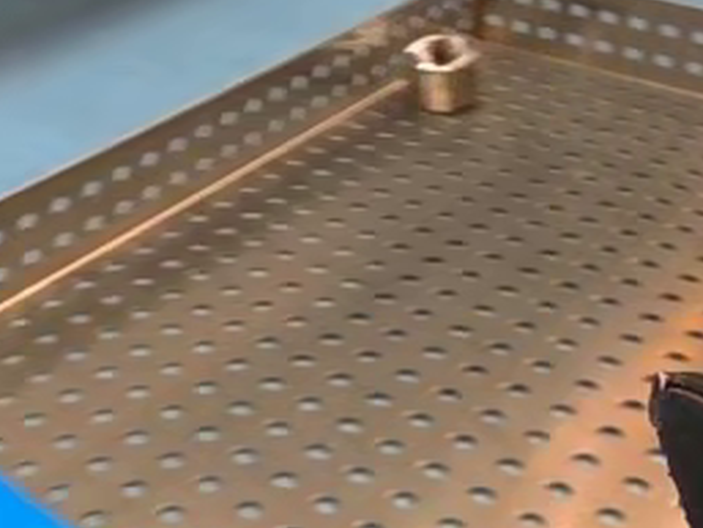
**Question:** How far from the steel tray @ (419,463) is point (310,485)? Tell me briefly.
**Answer:** About 31 millimetres, straight-line.

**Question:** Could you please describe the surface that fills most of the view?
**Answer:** It is a metal surface covered with rows of small holes.

**Question:** Point (387,387) further away than point (611,179)?
**Answer:** no

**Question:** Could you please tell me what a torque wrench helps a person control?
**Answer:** How tightly a bolt is fastened

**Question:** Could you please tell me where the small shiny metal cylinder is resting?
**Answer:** In the tray, near its far corner

**Question:** Checking: how far is point (310,485) from my camera right now? Tell me briefly.
**Answer:** 292 millimetres, roughly.

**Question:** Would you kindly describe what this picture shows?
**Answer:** A small, shiny metal cylinder stands near the corner of a perforated metal tray, with a dark object at the right edge and blue areas outside the tray.

**Question:** distance from camera to the steel tray @ (419,463)? Tell me briefly.
**Answer:** About 300 millimetres from the camera.

